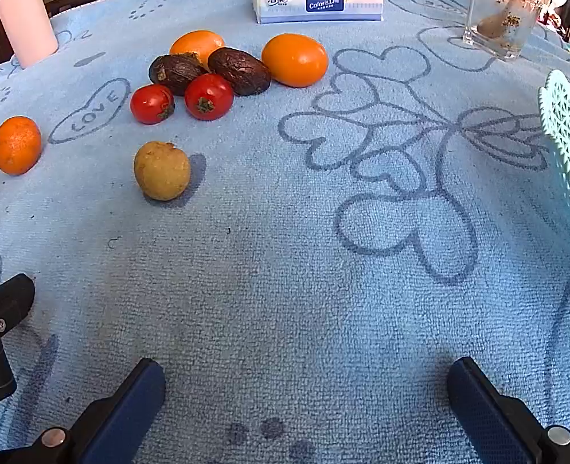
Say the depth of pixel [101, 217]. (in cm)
Roughly 15.5 cm.
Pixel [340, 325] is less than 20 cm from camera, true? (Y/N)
Y.
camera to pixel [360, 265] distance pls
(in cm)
I'd say 12.9 cm.
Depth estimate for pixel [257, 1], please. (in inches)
Around 11.2 in.
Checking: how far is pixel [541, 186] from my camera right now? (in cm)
Depth: 15.3 cm.
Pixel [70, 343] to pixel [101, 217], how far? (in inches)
Estimated: 2.5 in.
